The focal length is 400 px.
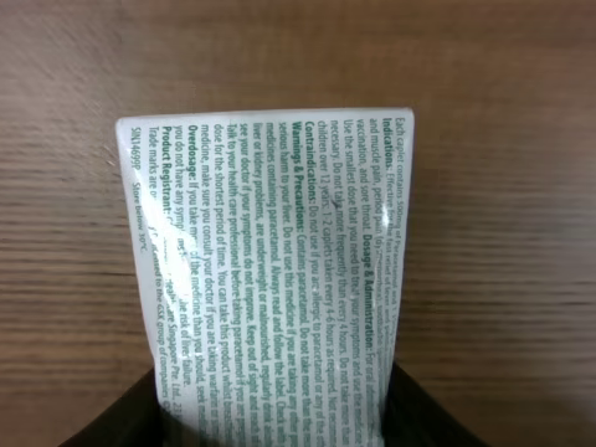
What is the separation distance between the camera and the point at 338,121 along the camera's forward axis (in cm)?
7.0

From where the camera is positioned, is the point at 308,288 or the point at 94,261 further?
the point at 94,261

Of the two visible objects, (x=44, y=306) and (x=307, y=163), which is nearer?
(x=307, y=163)

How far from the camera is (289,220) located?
2.73 inches

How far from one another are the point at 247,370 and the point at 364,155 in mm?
43

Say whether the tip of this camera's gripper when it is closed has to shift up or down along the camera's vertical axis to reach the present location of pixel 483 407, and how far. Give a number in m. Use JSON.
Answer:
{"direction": "down", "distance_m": 0.023}

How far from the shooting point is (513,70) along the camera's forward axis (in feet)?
0.377

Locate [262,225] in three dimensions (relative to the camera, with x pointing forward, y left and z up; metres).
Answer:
(0.069, 0.006, 0.000)

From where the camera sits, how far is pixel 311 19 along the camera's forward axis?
0.359 ft

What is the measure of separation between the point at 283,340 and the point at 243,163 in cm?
3.2

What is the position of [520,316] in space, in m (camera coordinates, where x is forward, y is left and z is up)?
(0.124, -0.067, -0.028)

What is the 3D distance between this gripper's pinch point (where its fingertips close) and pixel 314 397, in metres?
0.024

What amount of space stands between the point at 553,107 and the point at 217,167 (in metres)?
0.102

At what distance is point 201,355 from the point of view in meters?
0.071

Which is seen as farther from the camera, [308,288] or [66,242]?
[66,242]

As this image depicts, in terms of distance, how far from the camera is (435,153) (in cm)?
11.6

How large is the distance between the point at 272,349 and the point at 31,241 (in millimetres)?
82

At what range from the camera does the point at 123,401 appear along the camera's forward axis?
6.6 cm

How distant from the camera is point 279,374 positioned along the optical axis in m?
0.072

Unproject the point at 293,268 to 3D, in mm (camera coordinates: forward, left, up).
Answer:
(70, 1, -8)

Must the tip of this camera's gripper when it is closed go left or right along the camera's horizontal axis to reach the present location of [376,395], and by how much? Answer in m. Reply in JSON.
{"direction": "right", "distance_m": 0.019}

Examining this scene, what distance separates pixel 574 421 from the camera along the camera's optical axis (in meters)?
0.129

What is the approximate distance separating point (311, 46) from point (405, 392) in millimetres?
88

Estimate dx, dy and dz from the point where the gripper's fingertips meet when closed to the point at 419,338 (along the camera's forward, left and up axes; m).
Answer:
(0.027, -0.041, 0.000)

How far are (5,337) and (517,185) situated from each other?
15.4cm
